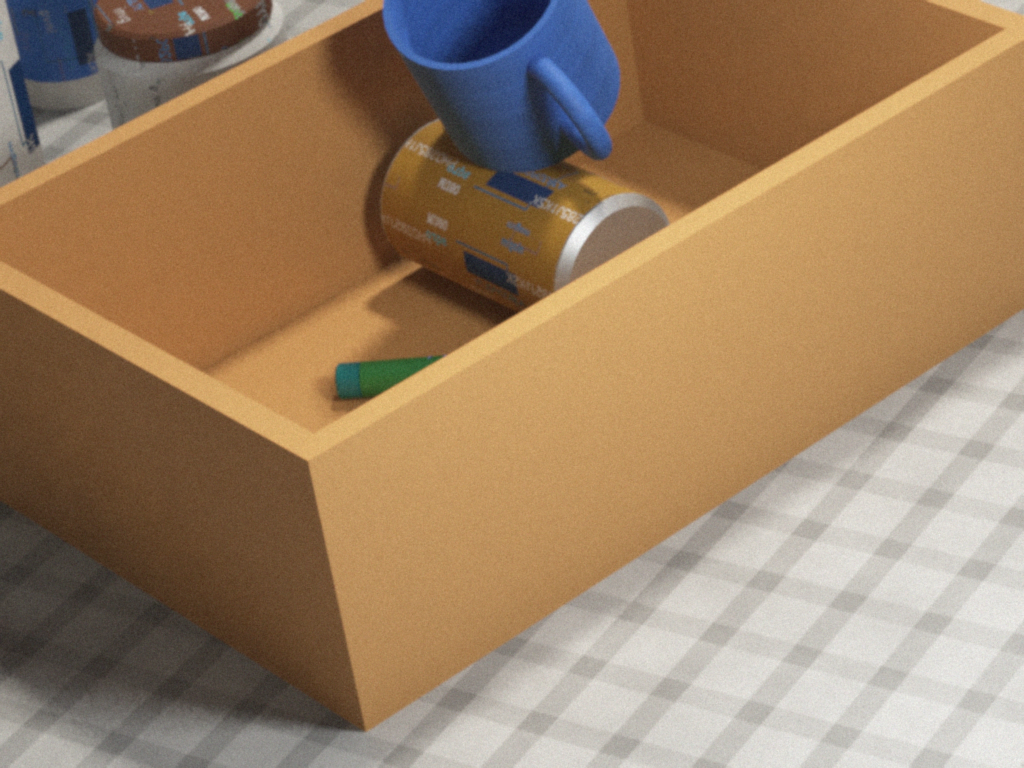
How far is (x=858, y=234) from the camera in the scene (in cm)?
139.5

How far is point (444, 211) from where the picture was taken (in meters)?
1.510

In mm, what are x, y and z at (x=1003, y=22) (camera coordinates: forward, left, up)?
(1436, -196, 144)

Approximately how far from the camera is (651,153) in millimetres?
1629

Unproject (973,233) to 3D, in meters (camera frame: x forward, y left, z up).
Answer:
(1.441, -0.185, 0.060)

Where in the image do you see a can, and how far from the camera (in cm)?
[507,220], 148.4 cm

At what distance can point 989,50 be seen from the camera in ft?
4.652

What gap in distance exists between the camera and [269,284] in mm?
1538

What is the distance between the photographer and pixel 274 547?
1294mm

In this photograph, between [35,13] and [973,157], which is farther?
[35,13]

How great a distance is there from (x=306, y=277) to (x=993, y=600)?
14.76 inches

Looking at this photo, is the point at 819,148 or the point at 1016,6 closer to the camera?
the point at 819,148

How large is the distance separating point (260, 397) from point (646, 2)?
0.265 m

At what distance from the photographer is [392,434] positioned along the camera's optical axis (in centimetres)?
126.4

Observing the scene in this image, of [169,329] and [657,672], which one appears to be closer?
[657,672]

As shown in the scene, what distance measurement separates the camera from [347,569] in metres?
1.272

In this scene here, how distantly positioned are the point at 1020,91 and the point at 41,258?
399 millimetres

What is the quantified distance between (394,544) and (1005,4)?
21.97 inches
